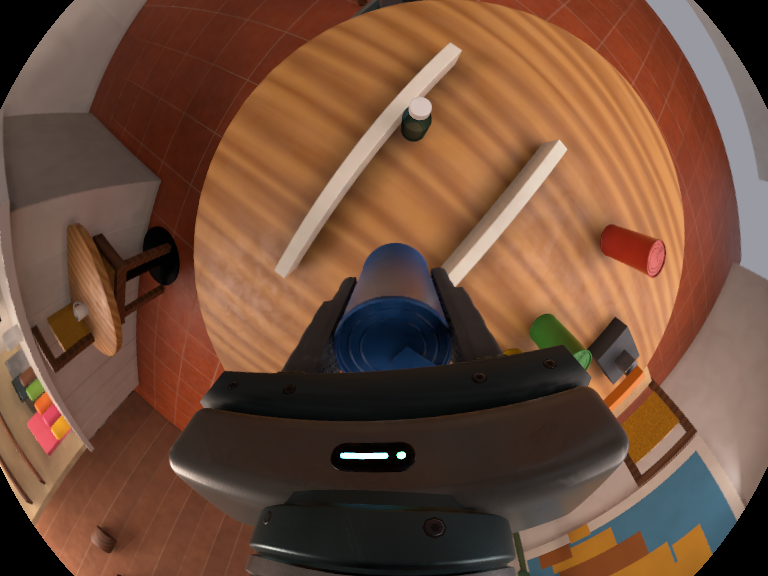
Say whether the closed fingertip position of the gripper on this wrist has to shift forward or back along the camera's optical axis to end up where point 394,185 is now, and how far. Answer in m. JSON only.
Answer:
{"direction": "forward", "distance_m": 0.124}

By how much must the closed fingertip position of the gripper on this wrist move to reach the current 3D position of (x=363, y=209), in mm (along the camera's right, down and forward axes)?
(-38, -109, 139)

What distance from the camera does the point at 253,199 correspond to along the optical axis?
34.4cm

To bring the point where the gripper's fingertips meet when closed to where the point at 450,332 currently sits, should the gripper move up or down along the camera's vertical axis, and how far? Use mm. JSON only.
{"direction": "down", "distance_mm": 23}

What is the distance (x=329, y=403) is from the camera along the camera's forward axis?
67 millimetres

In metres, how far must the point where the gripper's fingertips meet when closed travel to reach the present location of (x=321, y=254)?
0.201

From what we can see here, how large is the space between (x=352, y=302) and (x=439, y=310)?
4.5 cm

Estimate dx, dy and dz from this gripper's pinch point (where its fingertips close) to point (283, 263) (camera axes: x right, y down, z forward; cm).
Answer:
(-14.8, -3.2, 12.6)

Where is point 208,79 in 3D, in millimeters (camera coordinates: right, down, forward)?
(-953, -1132, 814)

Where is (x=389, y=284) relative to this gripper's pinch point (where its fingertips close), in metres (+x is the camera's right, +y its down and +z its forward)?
(-0.006, 0.000, -0.077)

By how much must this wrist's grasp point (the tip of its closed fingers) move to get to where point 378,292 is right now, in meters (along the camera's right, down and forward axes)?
(-0.012, 0.004, -0.084)

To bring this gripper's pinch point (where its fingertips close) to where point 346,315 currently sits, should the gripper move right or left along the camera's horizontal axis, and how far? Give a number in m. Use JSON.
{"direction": "left", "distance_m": 0.027}

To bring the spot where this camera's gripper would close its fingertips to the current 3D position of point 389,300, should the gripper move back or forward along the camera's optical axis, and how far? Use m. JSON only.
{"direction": "back", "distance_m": 0.094}

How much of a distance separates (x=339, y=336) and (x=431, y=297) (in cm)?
5.2

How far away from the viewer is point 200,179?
40.81 inches

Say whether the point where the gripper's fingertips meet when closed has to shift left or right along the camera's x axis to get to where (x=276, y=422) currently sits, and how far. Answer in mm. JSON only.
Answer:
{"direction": "left", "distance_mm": 39}

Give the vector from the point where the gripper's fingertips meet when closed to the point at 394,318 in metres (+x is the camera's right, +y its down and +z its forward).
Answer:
(-0.004, 0.016, -0.086)

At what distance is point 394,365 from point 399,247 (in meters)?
0.110

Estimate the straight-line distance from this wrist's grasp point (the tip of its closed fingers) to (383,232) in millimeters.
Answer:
169

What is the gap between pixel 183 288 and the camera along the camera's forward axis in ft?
4.220
